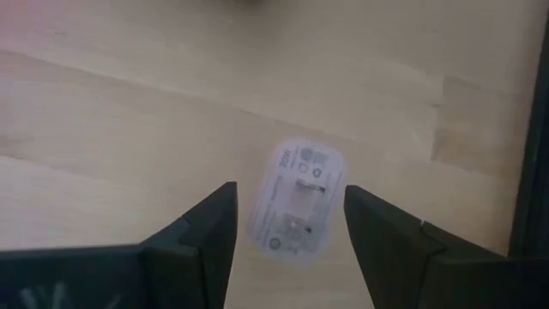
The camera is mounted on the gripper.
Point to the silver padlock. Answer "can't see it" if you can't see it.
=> can't see it
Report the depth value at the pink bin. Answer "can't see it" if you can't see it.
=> can't see it
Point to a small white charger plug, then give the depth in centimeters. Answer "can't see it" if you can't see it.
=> (298,203), 13.4 cm
